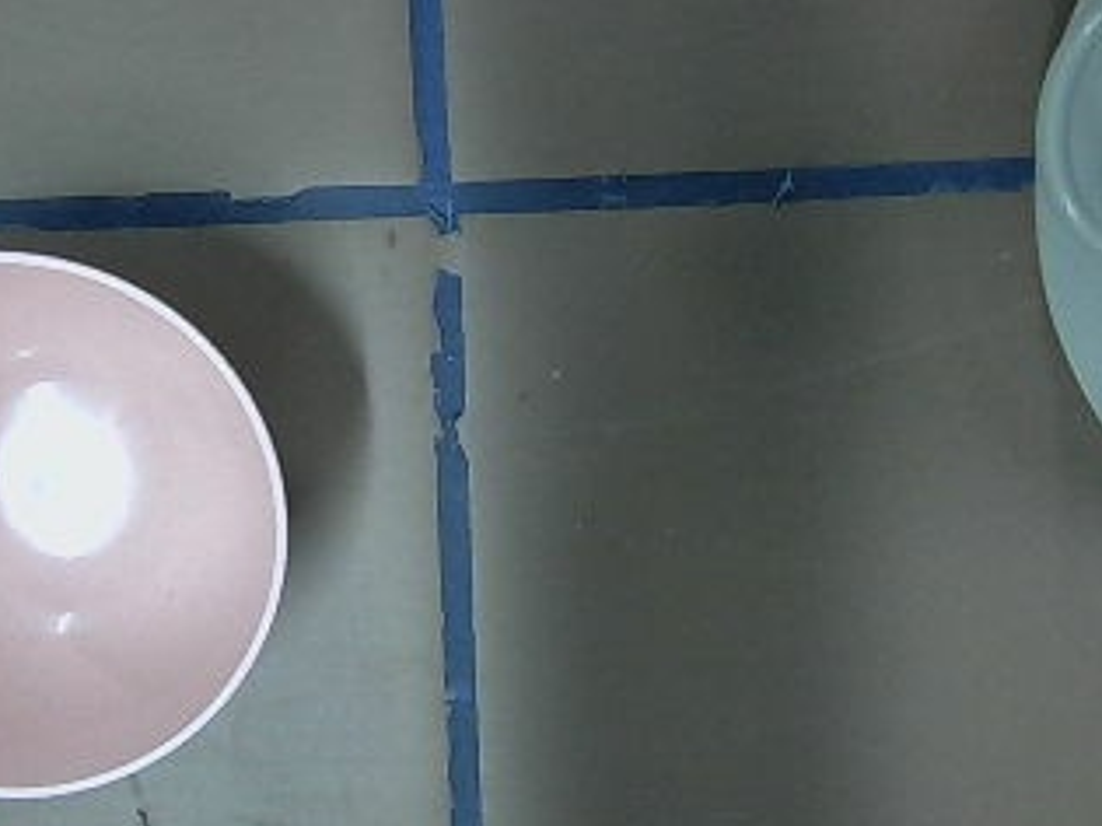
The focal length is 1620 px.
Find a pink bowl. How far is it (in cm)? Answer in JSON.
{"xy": [12, 509], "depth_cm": 49.2}
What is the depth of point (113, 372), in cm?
48.0
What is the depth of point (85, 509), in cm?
49.2
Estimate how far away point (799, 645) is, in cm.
50.6
